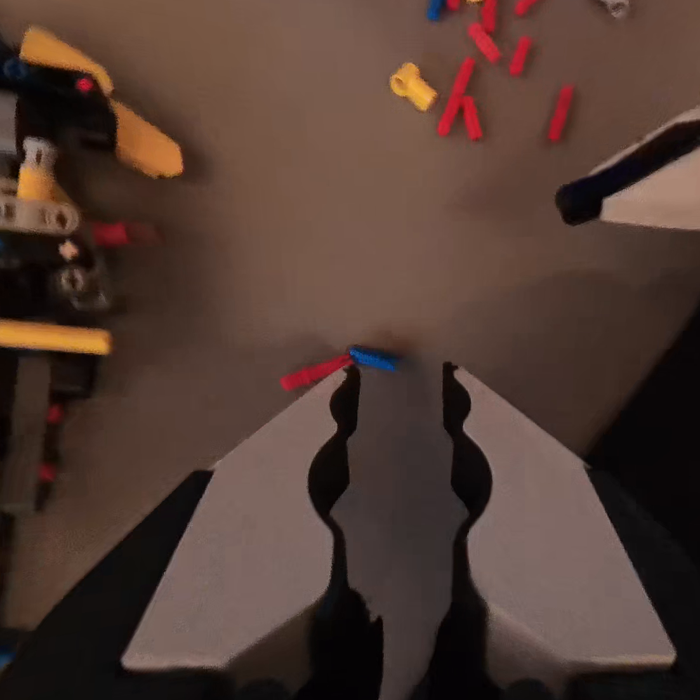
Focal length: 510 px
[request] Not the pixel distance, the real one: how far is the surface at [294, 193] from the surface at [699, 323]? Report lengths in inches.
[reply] Roughly 6.2 inches.
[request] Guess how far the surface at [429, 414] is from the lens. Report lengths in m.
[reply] Roughly 0.172 meters.
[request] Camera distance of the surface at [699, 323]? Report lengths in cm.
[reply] Roughly 18.4 centimeters.
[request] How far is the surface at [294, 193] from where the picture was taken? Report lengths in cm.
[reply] Roughly 18.4 centimeters.
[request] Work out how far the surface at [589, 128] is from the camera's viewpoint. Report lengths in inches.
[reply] Roughly 8.1 inches.
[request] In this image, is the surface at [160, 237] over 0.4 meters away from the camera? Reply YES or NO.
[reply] NO.
